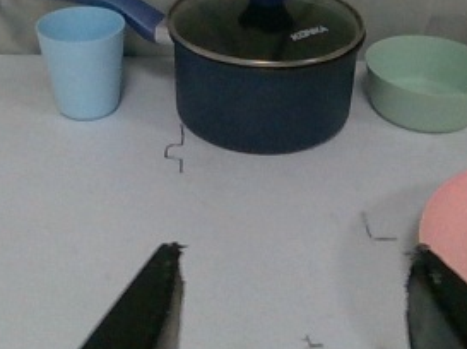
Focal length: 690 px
What does the sky-blue cup at pixel <100, 65> measure across (m)? No need to be exact. Just the number. Answer: 0.06
What is the true length of the sky-blue cup at pixel <100, 65>, not its size in pixels (m)? No need to be exact. Just the number. Answer: 0.10
How far are the pot at pixel <271, 105> and the sky-blue cup at pixel <100, 65> from each other (m)? No need to be exact. Just the number. Answer: 0.15
